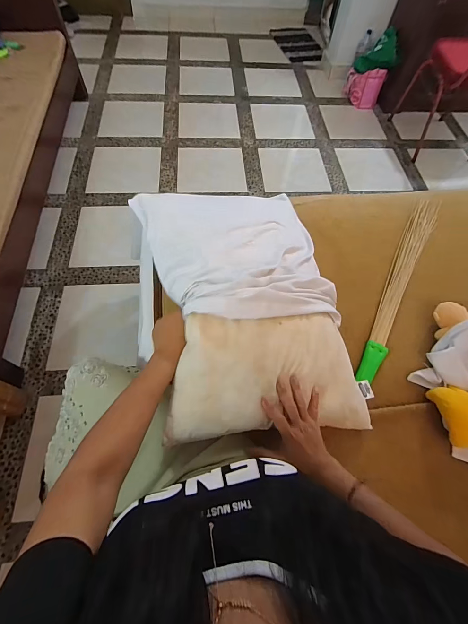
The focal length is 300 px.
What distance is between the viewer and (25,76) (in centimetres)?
151.7

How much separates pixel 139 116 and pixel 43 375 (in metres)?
1.844

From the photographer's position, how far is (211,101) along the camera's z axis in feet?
7.526

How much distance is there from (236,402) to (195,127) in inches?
93.80

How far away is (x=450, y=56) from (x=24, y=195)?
7.937ft

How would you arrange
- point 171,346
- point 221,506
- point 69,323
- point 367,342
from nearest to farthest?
point 221,506
point 171,346
point 367,342
point 69,323

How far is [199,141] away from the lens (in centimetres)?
202.2

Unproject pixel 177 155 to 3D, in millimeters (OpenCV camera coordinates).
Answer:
(-366, -1014, 1950)

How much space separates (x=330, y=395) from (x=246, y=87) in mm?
2653

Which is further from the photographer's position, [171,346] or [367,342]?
[367,342]

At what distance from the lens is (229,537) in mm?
255

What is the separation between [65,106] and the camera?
1.754 m

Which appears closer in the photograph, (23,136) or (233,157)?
(23,136)

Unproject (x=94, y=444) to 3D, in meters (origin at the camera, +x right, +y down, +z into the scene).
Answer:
(-0.185, 0.175, 0.398)

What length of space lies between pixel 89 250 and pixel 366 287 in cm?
131.3

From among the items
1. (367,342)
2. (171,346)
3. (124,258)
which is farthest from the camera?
(124,258)

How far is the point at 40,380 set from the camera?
1.226m

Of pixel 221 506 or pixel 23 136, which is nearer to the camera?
pixel 221 506

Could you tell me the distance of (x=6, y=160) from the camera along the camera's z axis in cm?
130.2

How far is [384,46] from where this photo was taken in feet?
6.905

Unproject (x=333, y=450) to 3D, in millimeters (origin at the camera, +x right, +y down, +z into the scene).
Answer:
(210, 291, 632)

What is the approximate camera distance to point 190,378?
19.23 inches

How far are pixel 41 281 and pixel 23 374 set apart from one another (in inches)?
17.64
